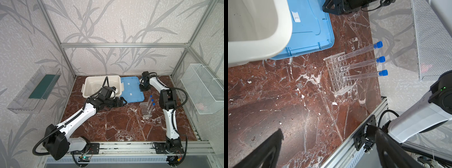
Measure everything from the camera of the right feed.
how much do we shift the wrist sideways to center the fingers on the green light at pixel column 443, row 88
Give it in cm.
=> Right by 27.4 centimeters.
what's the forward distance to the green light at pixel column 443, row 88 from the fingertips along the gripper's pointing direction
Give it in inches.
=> 5.2 inches.
